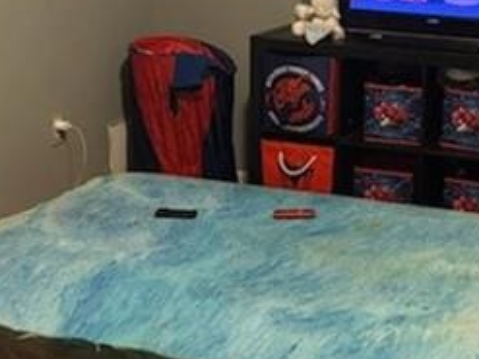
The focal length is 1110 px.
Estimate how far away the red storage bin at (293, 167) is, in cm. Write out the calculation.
Edges: (260, 162), (335, 170)
Actual size ≈ 30.1 cm
Apparent size = √((335 − 260)² + (170 − 162)²) = 75 px
Distance from the camera = focal length × actual size / apparent size = 1110 × 30.1 / 75 = 445.5 cm
